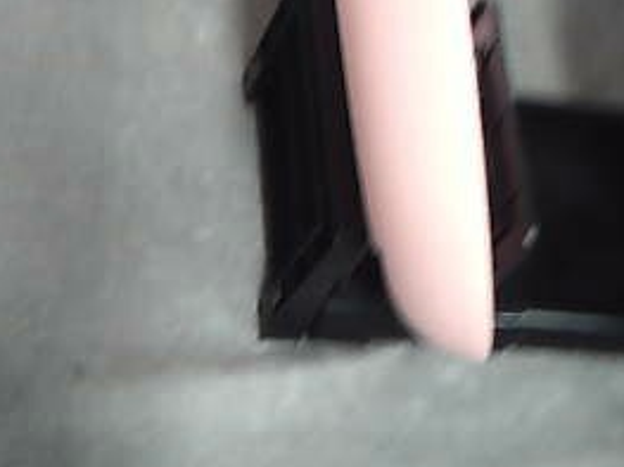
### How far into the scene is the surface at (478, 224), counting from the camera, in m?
0.282 m

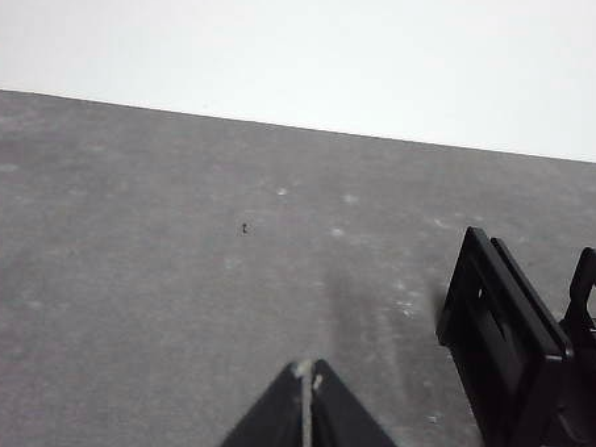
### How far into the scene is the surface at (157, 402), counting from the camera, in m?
0.303 m

